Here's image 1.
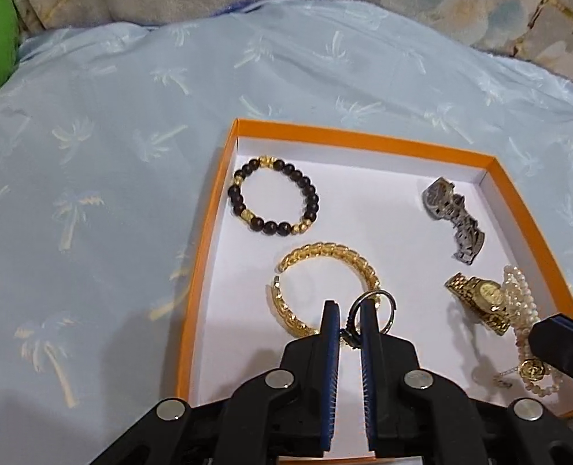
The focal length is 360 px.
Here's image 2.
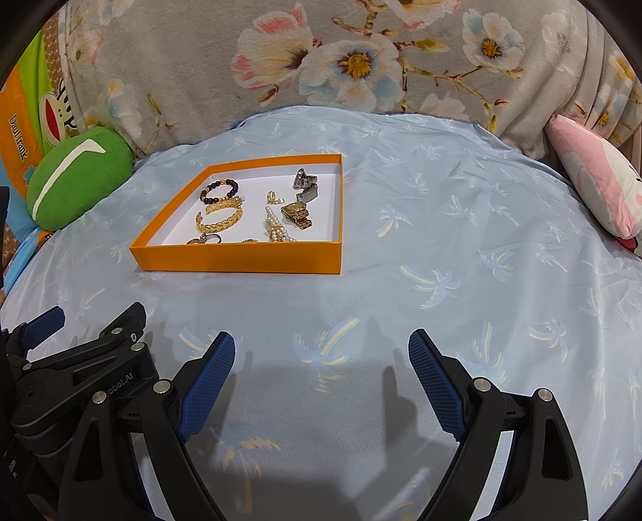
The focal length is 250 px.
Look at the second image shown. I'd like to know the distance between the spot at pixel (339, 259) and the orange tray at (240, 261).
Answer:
Approximately 7.8 centimetres.
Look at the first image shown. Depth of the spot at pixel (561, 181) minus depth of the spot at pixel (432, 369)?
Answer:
by 12.1 centimetres
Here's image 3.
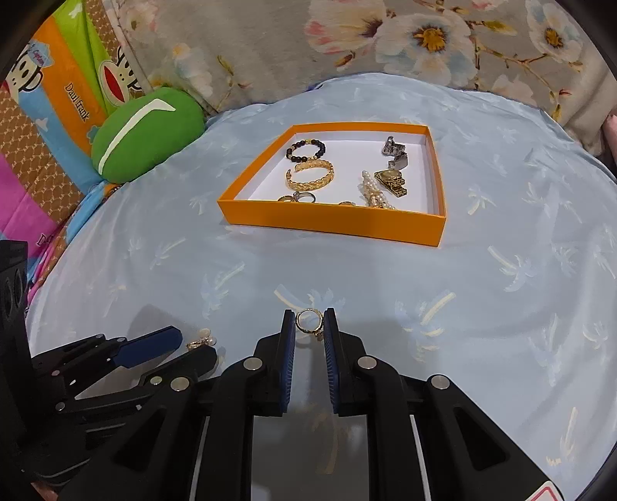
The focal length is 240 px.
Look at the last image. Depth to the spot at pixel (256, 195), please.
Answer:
Estimated at 26.8 centimetres.
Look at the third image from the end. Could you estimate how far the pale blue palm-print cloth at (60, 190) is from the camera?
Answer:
The camera is 21.3 centimetres from the pale blue palm-print cloth at (60, 190).
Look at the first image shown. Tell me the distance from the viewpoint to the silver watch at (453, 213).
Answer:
Maybe 22.9 centimetres.
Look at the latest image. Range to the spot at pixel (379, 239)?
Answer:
18.9 centimetres, roughly.
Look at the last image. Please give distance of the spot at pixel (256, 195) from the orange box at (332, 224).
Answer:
Around 11.9 centimetres, point to point.
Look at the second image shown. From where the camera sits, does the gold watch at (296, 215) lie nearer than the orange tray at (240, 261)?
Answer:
no
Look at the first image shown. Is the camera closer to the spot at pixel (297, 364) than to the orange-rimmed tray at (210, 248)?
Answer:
yes
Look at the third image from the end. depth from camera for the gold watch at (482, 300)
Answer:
17.5 centimetres.
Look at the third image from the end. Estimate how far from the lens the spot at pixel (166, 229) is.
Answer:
The depth is 20.4 centimetres.
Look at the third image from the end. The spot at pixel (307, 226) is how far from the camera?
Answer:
That's 21.3 centimetres.
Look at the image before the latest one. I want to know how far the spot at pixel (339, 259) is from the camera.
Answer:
The spot at pixel (339, 259) sits about 18.4 centimetres away.
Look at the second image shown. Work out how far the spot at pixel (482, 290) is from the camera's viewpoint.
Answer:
The spot at pixel (482, 290) sits about 17.2 centimetres away.
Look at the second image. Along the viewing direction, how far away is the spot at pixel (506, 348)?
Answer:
It's about 13.2 centimetres away.
